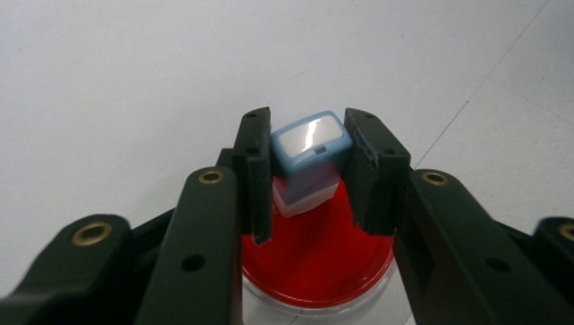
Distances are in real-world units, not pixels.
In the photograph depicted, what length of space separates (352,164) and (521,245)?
1.82 inches

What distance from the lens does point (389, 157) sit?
0.07 metres

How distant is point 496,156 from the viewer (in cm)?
15.9

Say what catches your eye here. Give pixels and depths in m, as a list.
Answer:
- small blue-and-white stamp (310,153): 0.088 m

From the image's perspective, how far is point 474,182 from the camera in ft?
0.49

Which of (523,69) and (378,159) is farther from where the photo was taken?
(523,69)

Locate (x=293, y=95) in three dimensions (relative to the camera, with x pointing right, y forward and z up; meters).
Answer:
(0.003, 0.174, 0.040)

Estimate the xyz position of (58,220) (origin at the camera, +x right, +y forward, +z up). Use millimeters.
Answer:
(-105, 133, -26)

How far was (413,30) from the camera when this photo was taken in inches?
8.14

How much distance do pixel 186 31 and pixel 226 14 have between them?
0.03m

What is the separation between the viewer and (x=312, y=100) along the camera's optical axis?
0.566 ft

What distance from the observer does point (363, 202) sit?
0.09m

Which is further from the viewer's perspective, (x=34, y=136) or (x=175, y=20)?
(x=175, y=20)

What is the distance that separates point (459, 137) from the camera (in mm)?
164

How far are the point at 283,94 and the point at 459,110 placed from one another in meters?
0.10

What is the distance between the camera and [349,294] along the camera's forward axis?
110 mm

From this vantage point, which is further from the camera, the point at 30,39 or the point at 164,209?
the point at 30,39

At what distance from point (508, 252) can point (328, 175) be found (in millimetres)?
56
